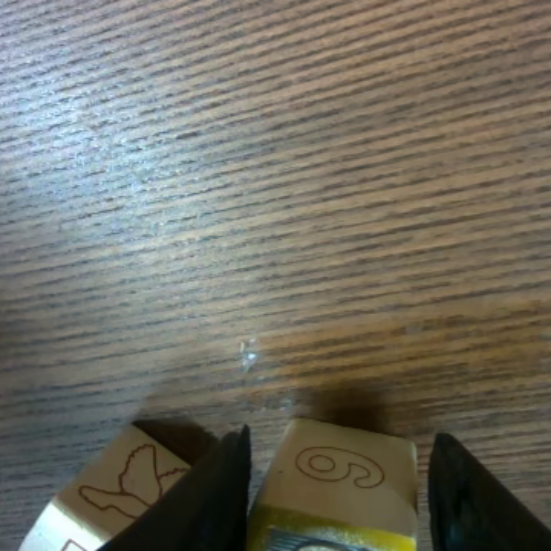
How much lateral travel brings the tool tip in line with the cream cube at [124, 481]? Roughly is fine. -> Probably 0.05 metres to the left.
